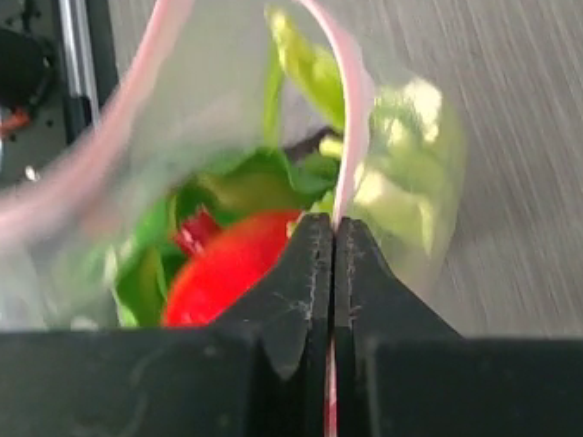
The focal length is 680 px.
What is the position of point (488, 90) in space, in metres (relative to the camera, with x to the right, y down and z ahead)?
(0.123, -0.079, 0.406)

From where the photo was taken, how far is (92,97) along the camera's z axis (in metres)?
0.566

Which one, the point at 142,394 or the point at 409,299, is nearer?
the point at 142,394

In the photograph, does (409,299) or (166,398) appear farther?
(409,299)

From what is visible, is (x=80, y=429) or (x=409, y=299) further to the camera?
(x=409, y=299)

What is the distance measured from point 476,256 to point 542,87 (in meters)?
0.109

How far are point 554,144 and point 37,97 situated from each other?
40.6 cm

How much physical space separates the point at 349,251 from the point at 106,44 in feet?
1.635

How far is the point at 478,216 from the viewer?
15.89 inches

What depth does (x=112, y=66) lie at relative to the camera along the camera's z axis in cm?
55.8

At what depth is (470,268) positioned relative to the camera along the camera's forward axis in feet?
1.325

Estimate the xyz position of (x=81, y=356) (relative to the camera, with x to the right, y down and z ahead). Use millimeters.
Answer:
(-11, 7, 37)

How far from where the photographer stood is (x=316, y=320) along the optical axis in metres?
0.090

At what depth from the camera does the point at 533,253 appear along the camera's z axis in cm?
38.7

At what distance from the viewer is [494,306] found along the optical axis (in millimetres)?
396

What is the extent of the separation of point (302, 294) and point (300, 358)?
25 mm

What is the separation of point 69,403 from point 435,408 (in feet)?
0.059

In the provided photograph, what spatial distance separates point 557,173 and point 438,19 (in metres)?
0.126

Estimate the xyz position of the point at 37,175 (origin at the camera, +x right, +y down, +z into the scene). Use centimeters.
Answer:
(-20.4, -3.6, 56.0)

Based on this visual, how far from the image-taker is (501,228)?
1.302 feet

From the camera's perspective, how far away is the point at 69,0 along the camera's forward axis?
0.576 metres
